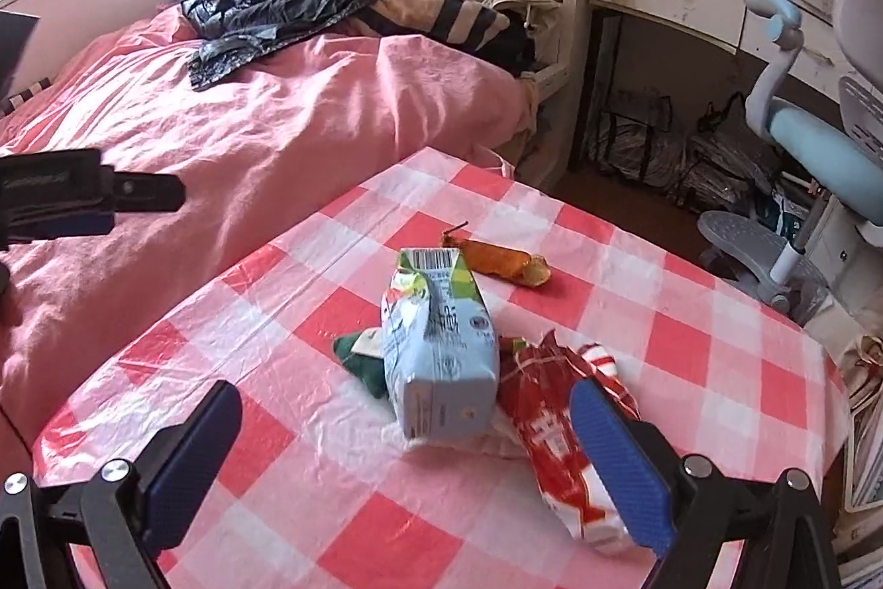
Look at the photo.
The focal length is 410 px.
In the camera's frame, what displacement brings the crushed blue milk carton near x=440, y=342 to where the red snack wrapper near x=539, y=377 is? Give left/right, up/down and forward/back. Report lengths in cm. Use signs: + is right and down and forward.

(+5.5, +2.4, +1.6)

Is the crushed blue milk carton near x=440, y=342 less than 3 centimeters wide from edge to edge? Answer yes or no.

No

